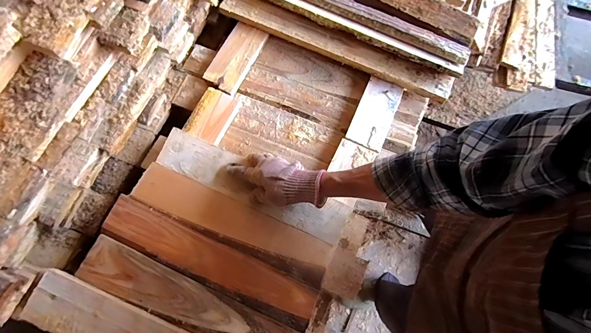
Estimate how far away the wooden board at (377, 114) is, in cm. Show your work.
Edge pixels: (388, 82), (361, 145)
Real size: about 13.8 cm
Apparent size = sqrt((388 - 361)^2 + (145 - 82)^2) = 69 px
Focal length: about 300 px
Distance from the camera = focal length * real size / apparent size = 300 * 13.8 / 69 = 60.0 cm
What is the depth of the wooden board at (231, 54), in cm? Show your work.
Edge pixels: (257, 28), (219, 89)
Real size: about 15.1 cm
Apparent size = sqrt((257 - 219)^2 + (89 - 28)^2) = 72 px
Distance from the camera = focal length * real size / apparent size = 300 * 15.1 / 72 = 62.9 cm
